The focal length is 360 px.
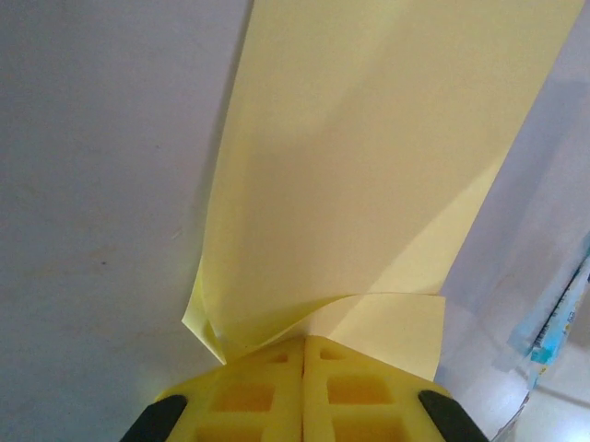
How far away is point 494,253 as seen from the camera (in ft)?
0.547

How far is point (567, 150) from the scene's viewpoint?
6.99 inches

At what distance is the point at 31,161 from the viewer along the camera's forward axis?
0.136 feet

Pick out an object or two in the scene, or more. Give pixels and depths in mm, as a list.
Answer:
- packet (558, 318): 355 mm

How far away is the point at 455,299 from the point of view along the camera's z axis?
15.6 centimetres

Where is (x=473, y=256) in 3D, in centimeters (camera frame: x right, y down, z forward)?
(7.3, 1.5, 14.8)

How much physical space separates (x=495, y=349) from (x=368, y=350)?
193mm

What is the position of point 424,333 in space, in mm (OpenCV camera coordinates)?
(50, 44, 141)

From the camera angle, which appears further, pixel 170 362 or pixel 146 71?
pixel 170 362

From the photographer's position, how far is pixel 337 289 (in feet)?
0.298

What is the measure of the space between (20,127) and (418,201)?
8.7 centimetres

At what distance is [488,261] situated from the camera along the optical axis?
0.541 ft

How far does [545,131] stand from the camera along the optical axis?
5.76 inches

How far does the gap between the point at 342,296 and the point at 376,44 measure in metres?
0.059

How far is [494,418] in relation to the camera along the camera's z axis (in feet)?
1.338

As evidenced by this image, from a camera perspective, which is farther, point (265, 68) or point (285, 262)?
point (285, 262)

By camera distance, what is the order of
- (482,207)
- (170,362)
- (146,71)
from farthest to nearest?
(482,207) → (170,362) → (146,71)

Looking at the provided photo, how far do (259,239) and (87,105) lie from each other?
0.035 metres
